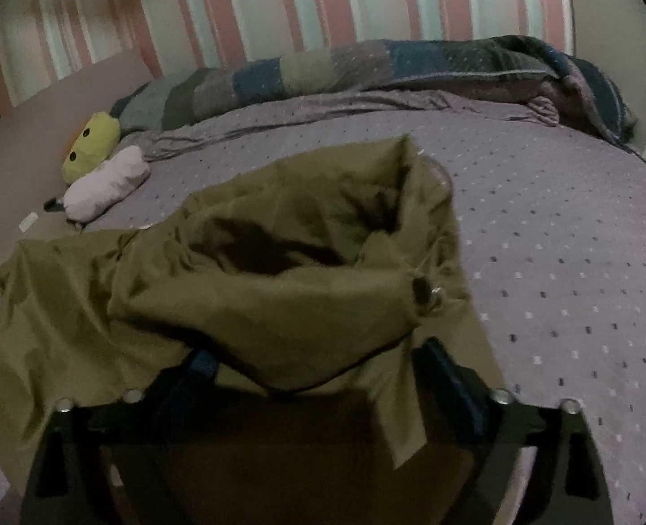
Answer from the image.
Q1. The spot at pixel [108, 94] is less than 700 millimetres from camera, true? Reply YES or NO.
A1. NO

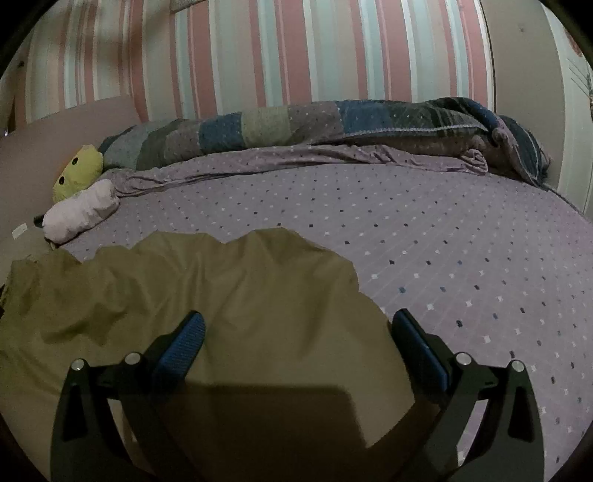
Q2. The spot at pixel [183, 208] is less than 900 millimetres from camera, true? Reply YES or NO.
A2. YES

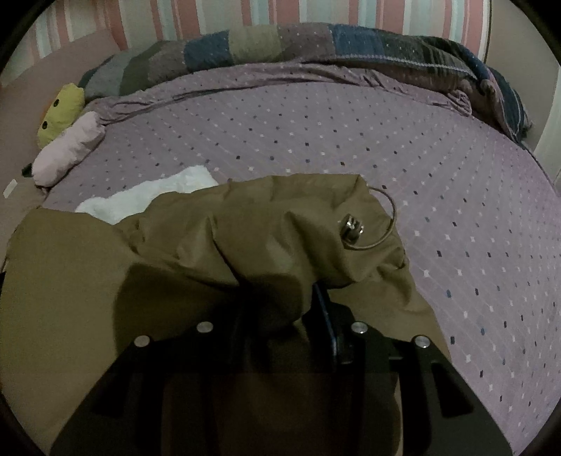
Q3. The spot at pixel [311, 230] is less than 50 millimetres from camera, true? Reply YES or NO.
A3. NO

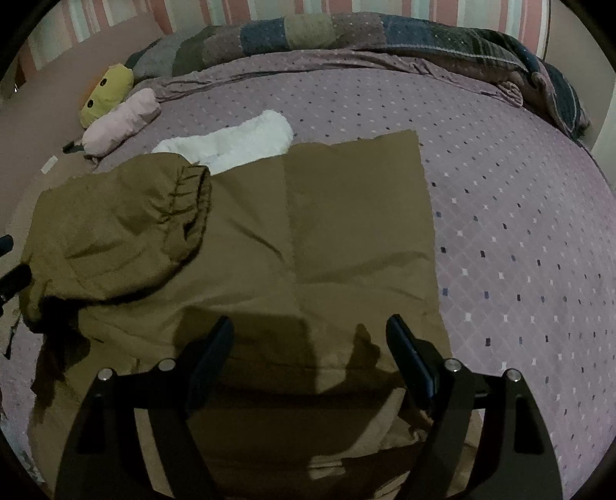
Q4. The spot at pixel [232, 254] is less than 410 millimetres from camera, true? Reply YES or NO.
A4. YES

